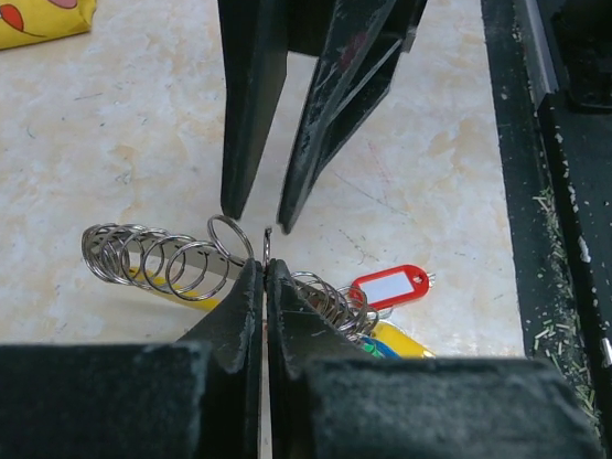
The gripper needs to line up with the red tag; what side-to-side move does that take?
Right: 8 centimetres.
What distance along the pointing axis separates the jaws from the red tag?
~5 centimetres.
